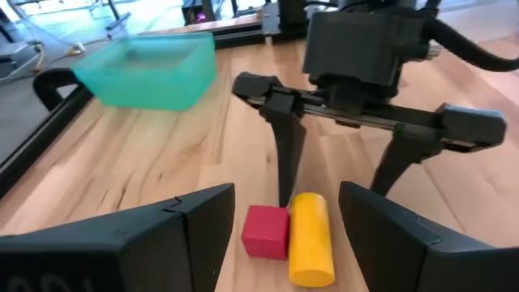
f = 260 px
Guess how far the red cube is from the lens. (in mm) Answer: 190 millimetres
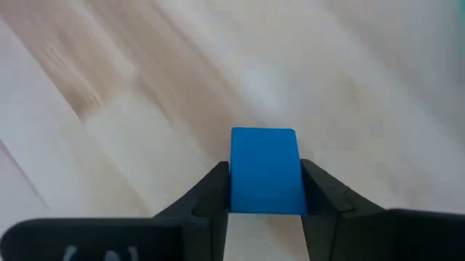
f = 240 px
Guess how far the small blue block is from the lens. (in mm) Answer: 91 millimetres
